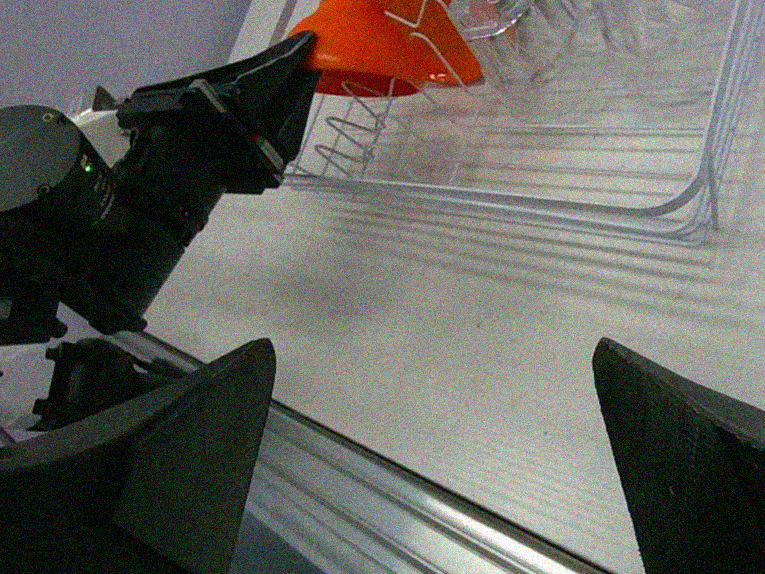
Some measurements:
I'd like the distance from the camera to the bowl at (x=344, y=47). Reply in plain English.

From where the picture was taken, the bowl at (x=344, y=47) is about 0.350 m away.

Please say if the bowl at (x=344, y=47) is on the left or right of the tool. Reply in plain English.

The bowl at (x=344, y=47) is positioned to the gripper's left.

